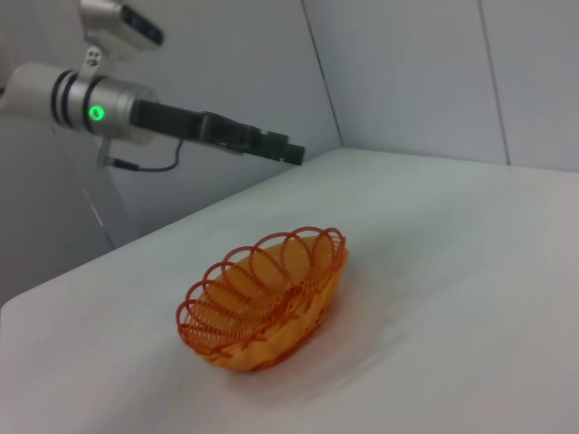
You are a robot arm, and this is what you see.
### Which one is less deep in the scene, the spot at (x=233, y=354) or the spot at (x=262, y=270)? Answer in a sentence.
The spot at (x=233, y=354) sits closer.

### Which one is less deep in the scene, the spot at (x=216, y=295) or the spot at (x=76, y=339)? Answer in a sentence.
The spot at (x=216, y=295) sits closer.

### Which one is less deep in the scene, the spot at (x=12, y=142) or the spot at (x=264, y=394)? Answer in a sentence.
The spot at (x=264, y=394) sits closer.

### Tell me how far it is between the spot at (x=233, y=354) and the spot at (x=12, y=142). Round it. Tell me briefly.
About 1.09 m apart.

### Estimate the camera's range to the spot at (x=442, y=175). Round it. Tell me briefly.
Close to 0.72 m.

